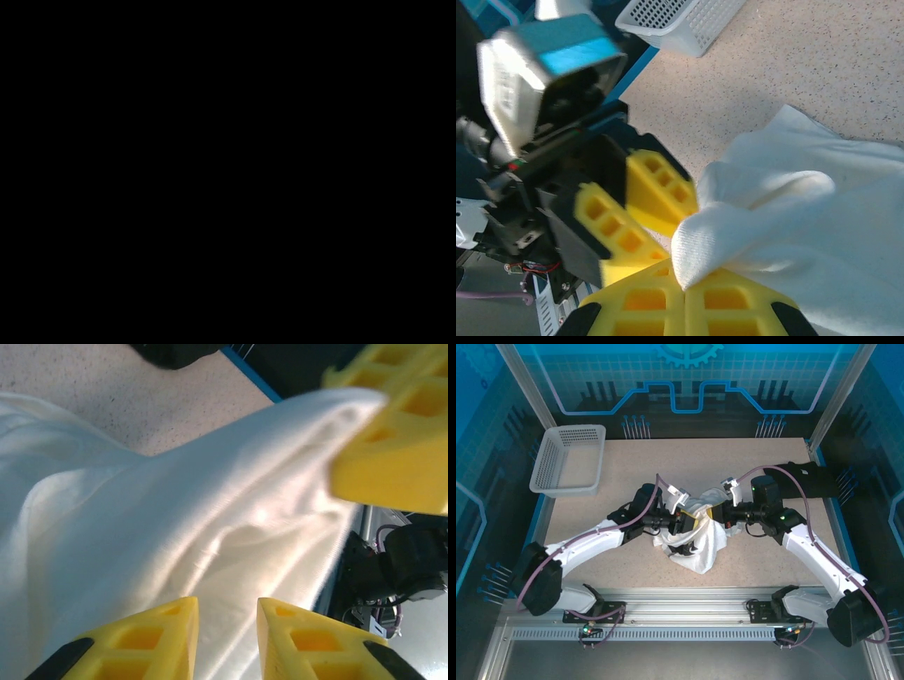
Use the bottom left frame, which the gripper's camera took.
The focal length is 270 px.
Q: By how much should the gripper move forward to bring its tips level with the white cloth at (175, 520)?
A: 0.8 cm
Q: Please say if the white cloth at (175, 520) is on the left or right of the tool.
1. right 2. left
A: 2. left
